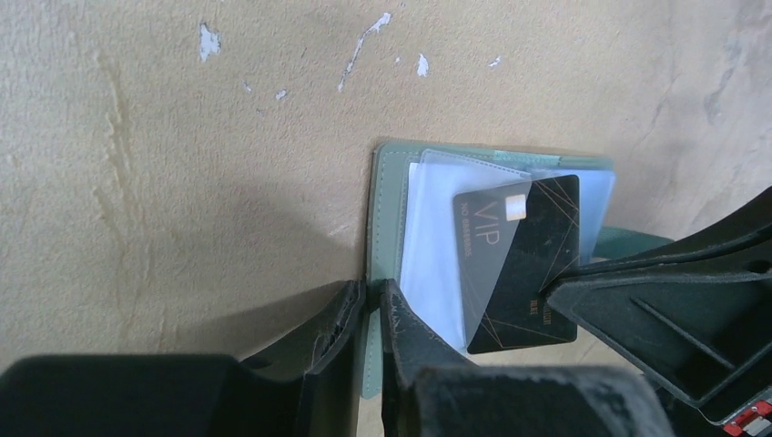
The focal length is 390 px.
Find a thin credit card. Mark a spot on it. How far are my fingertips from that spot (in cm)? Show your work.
Where the fingertips would meet: pixel (371, 288), depth ≈ 14.8 cm
Thin credit card: pixel (518, 250), depth ≈ 17.8 cm
Ahead = object depth - fingertip depth = 17.8 - 14.8 = 3.0 cm
Right of the fingertips ≈ 6.5 cm
Down from the fingertips ≈ -1.2 cm
Total distance = sqrt(ahead^2 + right^2 + down^2) = sqrt(3.0^2 + 6.5^2 + (-1.2)^2) = 7.3 cm
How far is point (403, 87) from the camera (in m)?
0.138
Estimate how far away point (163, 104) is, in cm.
10.0
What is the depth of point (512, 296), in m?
0.182
